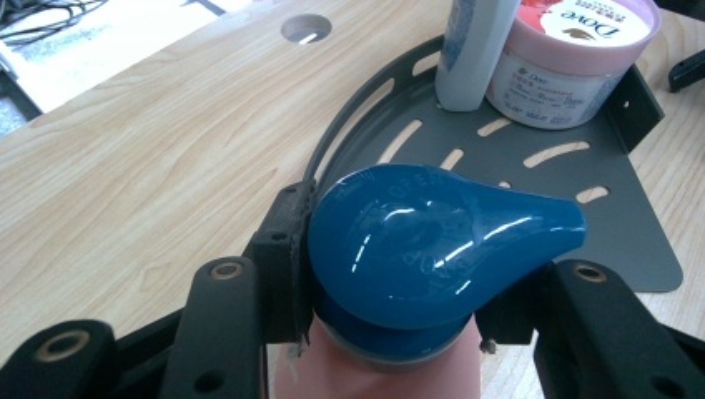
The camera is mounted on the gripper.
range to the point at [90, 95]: 306 mm.
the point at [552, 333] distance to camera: 71 mm.
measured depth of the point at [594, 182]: 245 mm.
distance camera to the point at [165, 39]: 1385 mm.
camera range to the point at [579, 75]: 227 mm.
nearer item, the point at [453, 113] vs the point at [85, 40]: The point at [453, 113].
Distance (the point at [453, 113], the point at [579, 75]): 86 mm.
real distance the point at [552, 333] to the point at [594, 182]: 218 mm.
